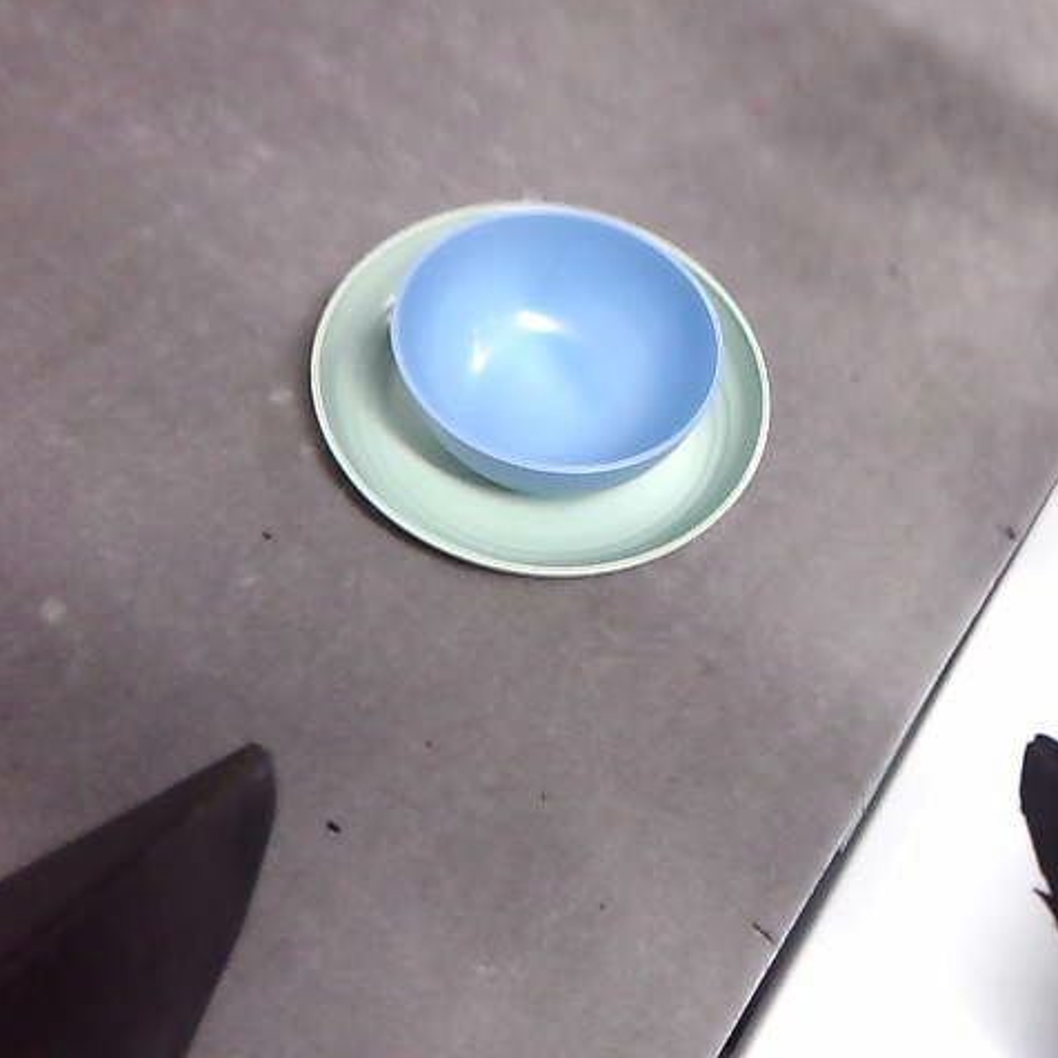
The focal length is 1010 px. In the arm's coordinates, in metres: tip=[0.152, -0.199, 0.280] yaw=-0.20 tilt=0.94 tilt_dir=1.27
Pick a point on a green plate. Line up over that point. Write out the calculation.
Green plate: pixel (632, 523)
Spot straight below the gripper: (561, 1034)
Gap right in the picture ≈ 0.022 m
Gap up in the picture ≈ 0.194 m
Picture right, in the arm's axes = (cos(yaw), sin(yaw)) = (cos(-0.20), sin(-0.20)) = (0.980, -0.199)
Picture up, in the arm's axes = (-sin(yaw), cos(yaw)) = (0.199, 0.980)
Move = gap right * picture right + gap up * picture up = 0.022 * (0.980, -0.199) + 0.194 * (0.199, 0.980) = (0.060, 0.186) m
New position = tip + move = (0.152, -0.199) + (0.060, 0.186) = (0.212, -0.013) m
Length of the move = sqrt(0.060^2 + 0.186^2) = 0.195 m
Already lined up (within 0.02 m)? 0.195 >= 0.02, so no
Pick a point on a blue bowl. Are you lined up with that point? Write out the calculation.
Blue bowl: pixel (554, 336)
Spot straight below the gripper: (561, 1034)
Gap right in the picture ≈ -0.016 m
Gap up in the picture ≈ 0.292 m
Picture right, in the arm's axes = (cos(yaw), sin(yaw)) = (cos(-0.20), sin(-0.20)) = (0.980, -0.199)
Picture up, in the arm's axes = (-sin(yaw), cos(yaw)) = (0.199, 0.980)
Move = gap right * picture right + gap up * picture up = -0.016 * (0.980, -0.199) + 0.292 * (0.199, 0.980) = (0.042, 0.289) m
New position = tip + move = (0.152, -0.199) + (0.042, 0.289) = (0.194, 0.090) m
Length of the move = sqrt(0.042^2 + 0.289^2) = 0.292 m
Lined up (within 0.02 m)? 0.292 >= 0.02, so no
